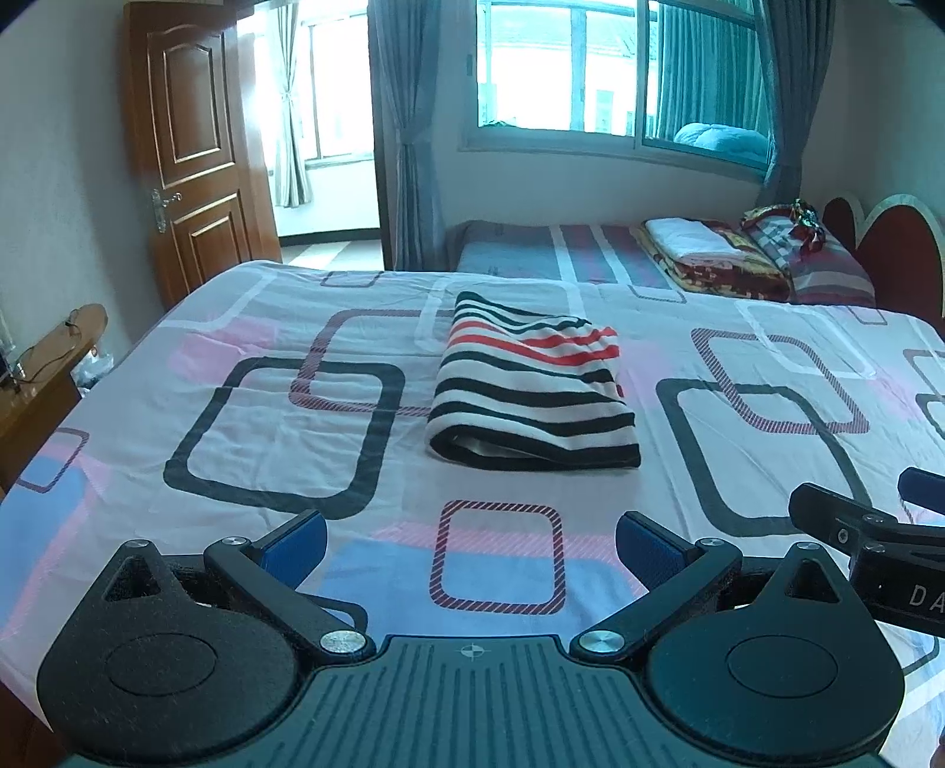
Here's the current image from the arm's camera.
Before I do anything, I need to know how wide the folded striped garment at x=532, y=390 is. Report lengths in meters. The width across the folded striped garment at x=532, y=390 works out to 0.204 meters.
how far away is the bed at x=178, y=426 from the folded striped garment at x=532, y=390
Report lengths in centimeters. The straight-line distance between the folded striped garment at x=532, y=390 and the bed at x=178, y=426 is 41.1 centimeters.
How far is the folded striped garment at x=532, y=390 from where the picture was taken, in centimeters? In camera coordinates, the folded striped garment at x=532, y=390 has a depth of 45.3 centimeters.
